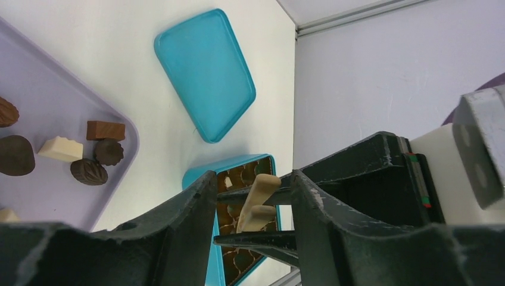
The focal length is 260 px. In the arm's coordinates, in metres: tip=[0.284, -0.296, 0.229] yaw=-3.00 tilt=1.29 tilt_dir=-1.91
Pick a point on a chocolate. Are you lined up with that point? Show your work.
Chocolate: pixel (88, 171)
Going straight down, the gripper lands at: (253, 176)
Offset right in the image ≈ 0.003 m
Offset up in the image ≈ 0.008 m
Image right, in the arm's axes = (cos(yaw), sin(yaw)) = (cos(-3.00), sin(-3.00)) = (-0.990, -0.141)
Image up, in the arm's axes = (-sin(yaw), cos(yaw)) = (0.141, -0.990)
Move = offset right × image right + offset up × image up = 0.003 × (-0.990, -0.141) + 0.008 × (0.141, -0.990) = (-0.002, -0.008) m
New position = tip + move = (0.284, -0.296) + (-0.002, -0.008) = (0.282, -0.304) m
Length of the move = √((-0.002)² + (-0.008)²) = 0.008 m
Lined up (within 0.02 m)? 0.008 < 0.02, so yes
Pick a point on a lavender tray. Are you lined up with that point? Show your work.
Lavender tray: pixel (55, 101)
Going straight down, the gripper lands at: (253, 176)
Offset right in the image ≈ -0.026 m
Offset up in the image ≈ 0.074 m
Image right, in the arm's axes = (cos(yaw), sin(yaw)) = (cos(-3.00), sin(-3.00)) = (-0.990, -0.141)
Image up, in the arm's axes = (-sin(yaw), cos(yaw)) = (0.141, -0.990)
Move = offset right × image right + offset up × image up = -0.026 × (-0.990, -0.141) + 0.074 × (0.141, -0.990) = (0.036, -0.070) m
New position = tip + move = (0.284, -0.296) + (0.036, -0.070) = (0.320, -0.366) m
Length of the move = √(0.036² + (-0.070)²) = 0.079 m
Lined up (within 0.02 m)? 0.079 ≥ 0.02, so no
